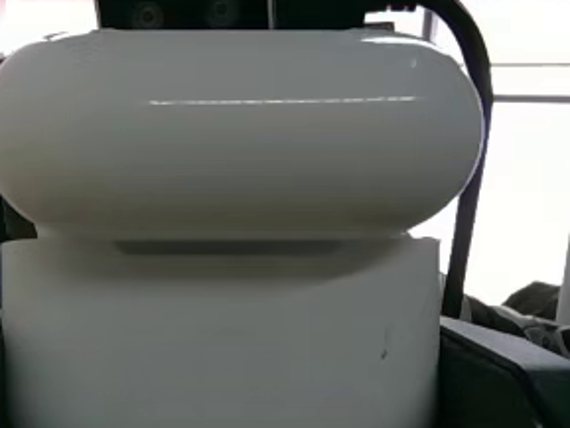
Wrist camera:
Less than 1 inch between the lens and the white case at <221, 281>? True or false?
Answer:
False.
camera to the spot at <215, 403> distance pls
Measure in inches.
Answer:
3.3 inches from the camera.
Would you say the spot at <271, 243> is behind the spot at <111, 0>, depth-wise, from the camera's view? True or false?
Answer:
False.
